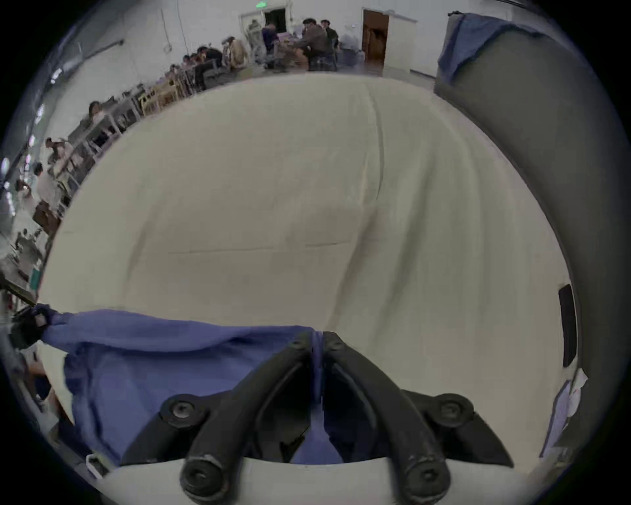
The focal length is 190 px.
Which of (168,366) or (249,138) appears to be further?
(249,138)

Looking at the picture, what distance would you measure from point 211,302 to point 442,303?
23.7 centimetres

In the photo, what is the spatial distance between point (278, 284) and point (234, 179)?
179 millimetres

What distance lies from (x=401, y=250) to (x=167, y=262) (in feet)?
0.93

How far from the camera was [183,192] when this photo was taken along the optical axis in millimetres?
245

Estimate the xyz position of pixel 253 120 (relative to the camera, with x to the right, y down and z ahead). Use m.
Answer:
(-0.143, -0.303, 0.344)

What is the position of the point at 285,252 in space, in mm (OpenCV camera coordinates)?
(-31, 0, 191)

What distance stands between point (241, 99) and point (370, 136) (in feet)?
1.58

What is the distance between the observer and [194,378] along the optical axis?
0.360 feet

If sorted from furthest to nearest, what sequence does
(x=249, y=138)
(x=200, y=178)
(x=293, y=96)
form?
(x=293, y=96) → (x=249, y=138) → (x=200, y=178)

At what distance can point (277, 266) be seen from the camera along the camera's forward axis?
185 mm

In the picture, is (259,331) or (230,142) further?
(230,142)

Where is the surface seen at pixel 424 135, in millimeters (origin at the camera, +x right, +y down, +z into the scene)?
(233, -251, 304)

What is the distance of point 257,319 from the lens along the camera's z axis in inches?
6.37

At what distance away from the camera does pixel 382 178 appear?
237 mm

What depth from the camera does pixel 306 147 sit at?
10.82 inches

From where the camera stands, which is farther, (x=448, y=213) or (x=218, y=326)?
(x=448, y=213)

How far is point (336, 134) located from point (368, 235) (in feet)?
0.71

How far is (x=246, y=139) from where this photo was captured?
0.30m

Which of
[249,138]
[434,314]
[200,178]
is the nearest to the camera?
[434,314]

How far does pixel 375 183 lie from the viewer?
0.23 metres

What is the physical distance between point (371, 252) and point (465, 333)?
13.9cm

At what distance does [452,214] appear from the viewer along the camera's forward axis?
0.21 m
